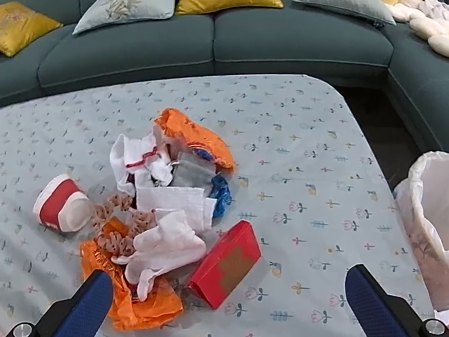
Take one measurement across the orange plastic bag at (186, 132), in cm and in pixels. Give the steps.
True size ≈ 13.1 cm
Opposite edges: (159, 115), (235, 163)
Apparent size = √((235 - 159)² + (163 - 115)²) = 90 px
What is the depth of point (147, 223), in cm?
32.2
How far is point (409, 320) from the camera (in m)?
0.070
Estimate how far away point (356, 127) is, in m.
0.488
